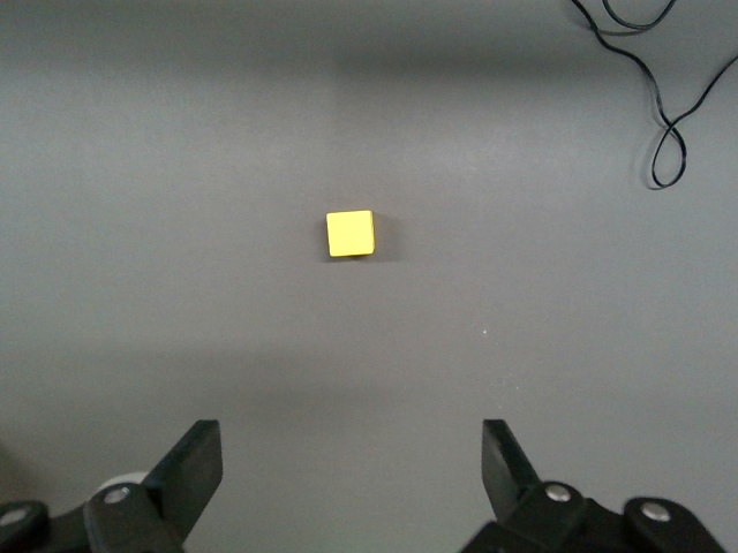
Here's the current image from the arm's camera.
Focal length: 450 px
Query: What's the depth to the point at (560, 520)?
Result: 0.095 m
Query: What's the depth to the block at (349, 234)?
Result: 0.517 m
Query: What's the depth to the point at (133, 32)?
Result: 0.541 m
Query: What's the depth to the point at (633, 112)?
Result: 0.531 m
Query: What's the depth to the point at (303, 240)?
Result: 0.566 m
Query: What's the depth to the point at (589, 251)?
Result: 0.554 m
